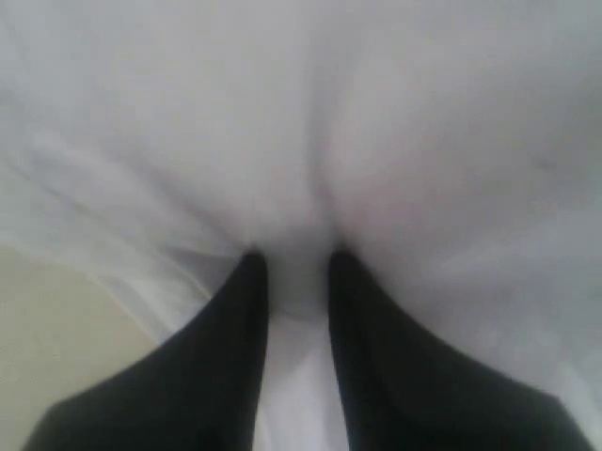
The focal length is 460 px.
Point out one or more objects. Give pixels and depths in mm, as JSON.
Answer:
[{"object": "white T-shirt", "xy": [423, 140], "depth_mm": 118}]

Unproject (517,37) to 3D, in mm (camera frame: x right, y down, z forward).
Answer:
(50, -38, 107)

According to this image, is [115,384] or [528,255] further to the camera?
[528,255]

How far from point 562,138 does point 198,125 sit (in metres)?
0.092

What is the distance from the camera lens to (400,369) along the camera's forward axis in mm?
78

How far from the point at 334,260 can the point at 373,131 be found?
38 mm

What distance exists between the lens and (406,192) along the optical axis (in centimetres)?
12.4

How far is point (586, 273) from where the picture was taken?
0.413 feet

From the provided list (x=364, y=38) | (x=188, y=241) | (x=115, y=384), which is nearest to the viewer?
(x=115, y=384)

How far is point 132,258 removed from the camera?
0.140 m

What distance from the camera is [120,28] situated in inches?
4.59

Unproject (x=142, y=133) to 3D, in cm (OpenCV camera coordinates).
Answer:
(-4.3, -1.9, 12.7)

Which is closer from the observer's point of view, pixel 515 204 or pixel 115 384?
pixel 115 384

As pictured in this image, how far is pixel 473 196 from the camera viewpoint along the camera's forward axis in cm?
12.2

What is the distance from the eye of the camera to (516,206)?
0.122m

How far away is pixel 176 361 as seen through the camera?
8.2 centimetres

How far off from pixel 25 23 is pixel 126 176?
45 mm
